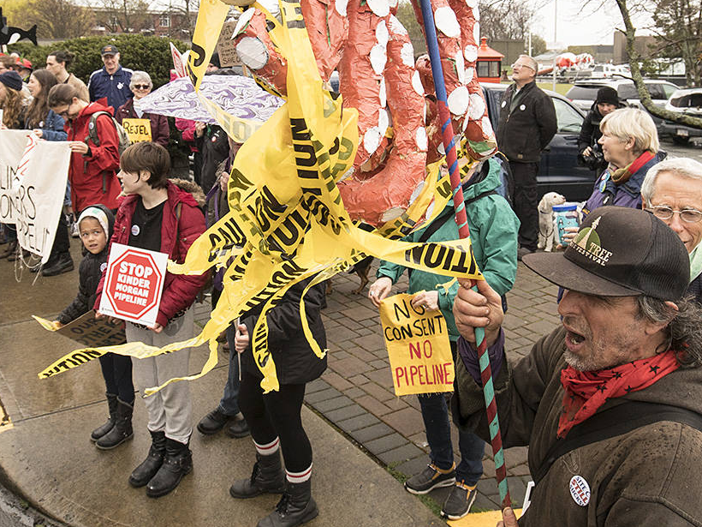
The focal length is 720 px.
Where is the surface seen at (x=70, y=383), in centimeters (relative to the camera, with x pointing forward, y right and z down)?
(524, -210, 90)

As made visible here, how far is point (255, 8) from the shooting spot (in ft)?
5.67

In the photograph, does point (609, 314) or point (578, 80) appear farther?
point (578, 80)

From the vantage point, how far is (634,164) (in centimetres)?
417

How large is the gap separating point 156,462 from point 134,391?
25.2 inches

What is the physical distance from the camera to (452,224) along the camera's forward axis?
11.5 feet

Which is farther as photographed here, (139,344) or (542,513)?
(139,344)

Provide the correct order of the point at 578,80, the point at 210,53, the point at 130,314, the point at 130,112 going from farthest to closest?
the point at 578,80
the point at 130,112
the point at 130,314
the point at 210,53

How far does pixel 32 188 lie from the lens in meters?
6.22

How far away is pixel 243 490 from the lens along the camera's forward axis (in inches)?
156

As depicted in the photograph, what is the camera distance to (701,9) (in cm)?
945

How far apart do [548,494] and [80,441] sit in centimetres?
342

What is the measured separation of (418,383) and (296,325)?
0.64m

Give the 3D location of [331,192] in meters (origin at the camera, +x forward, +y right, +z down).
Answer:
(1.69, -0.05, -0.17)

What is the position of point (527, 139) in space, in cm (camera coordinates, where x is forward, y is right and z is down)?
(819, 194, -138)

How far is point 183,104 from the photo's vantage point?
15.3 feet

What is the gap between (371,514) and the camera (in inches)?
151

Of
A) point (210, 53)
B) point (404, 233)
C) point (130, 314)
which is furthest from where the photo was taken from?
point (130, 314)

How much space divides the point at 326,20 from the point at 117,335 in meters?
2.86

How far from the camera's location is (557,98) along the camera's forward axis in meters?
10.7

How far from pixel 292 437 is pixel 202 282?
961 millimetres

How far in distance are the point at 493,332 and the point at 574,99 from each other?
21.0 m

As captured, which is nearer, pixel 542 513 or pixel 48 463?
pixel 542 513
